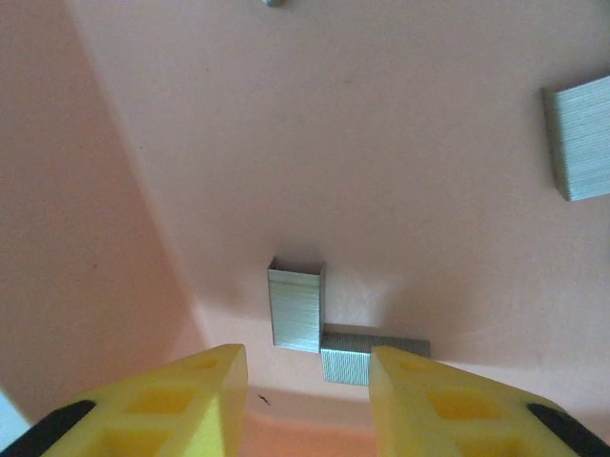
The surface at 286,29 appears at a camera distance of 66 millimetres.
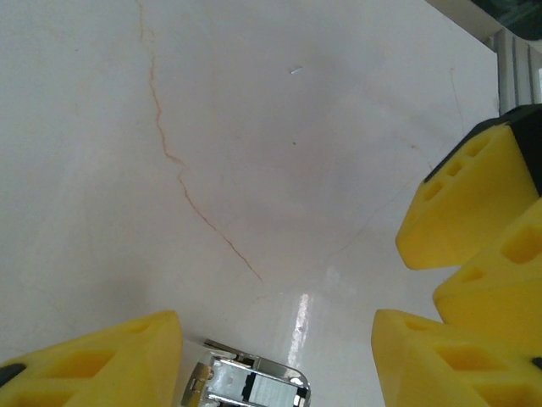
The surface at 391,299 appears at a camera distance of 223 millimetres.
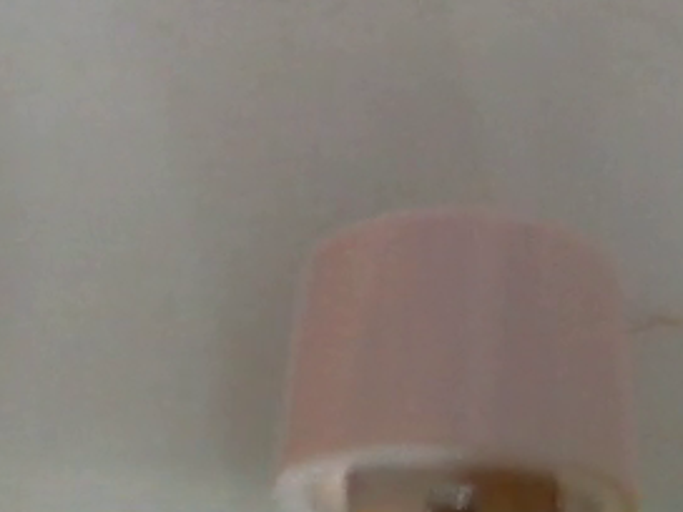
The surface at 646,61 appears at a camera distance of 113 millimetres.
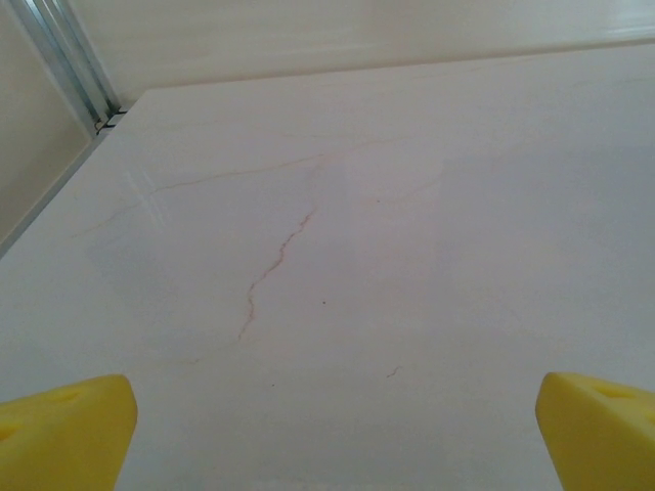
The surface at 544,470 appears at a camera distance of 146 millimetres.
